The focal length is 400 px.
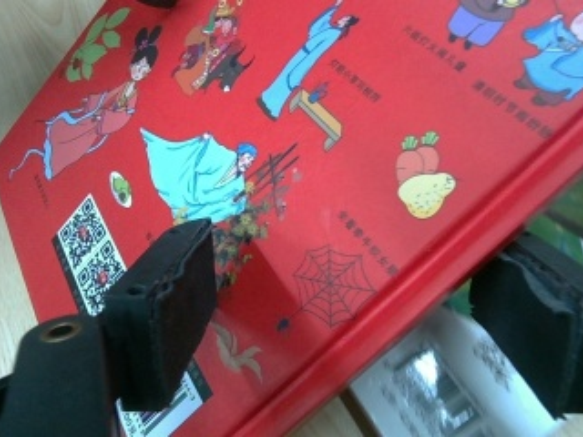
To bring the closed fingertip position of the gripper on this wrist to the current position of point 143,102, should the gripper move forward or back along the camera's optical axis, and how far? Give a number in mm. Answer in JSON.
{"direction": "forward", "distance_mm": 38}

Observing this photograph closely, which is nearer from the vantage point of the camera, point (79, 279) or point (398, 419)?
point (398, 419)

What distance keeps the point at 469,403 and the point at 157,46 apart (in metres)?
0.16

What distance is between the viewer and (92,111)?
167 millimetres

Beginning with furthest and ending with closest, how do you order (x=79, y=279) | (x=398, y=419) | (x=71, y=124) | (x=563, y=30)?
(x=71, y=124), (x=79, y=279), (x=398, y=419), (x=563, y=30)

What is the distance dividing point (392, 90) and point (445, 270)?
4.2cm

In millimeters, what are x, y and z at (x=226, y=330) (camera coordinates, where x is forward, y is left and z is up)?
(95, 15, -27)

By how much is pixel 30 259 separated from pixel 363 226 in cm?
14.0

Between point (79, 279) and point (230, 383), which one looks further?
point (79, 279)

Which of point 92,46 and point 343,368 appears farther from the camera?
point 92,46

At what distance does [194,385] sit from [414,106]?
3.22 inches

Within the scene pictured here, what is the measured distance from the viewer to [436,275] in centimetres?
7.5

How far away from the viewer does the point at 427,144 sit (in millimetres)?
81

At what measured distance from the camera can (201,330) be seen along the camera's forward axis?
84 mm

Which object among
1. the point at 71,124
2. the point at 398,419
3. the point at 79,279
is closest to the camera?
the point at 398,419

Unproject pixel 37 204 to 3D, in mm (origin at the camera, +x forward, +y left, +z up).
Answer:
(168, 105, 6)

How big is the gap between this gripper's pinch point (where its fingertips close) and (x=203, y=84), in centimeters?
6.8

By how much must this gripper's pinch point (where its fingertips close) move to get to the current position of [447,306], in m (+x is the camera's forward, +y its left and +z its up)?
(0.009, -0.034, -0.021)

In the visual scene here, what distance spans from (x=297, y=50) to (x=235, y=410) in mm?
92

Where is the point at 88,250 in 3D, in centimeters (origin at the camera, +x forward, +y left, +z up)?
(13.8, 6.9, -1.1)

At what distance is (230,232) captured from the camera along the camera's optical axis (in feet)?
0.34

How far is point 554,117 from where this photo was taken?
71mm

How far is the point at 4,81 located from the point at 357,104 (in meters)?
0.24

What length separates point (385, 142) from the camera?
8.6cm

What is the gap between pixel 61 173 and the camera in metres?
0.17

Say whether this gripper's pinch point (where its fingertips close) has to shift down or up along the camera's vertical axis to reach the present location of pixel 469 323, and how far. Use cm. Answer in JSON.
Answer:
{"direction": "down", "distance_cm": 2.5}

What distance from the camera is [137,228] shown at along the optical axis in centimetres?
12.4
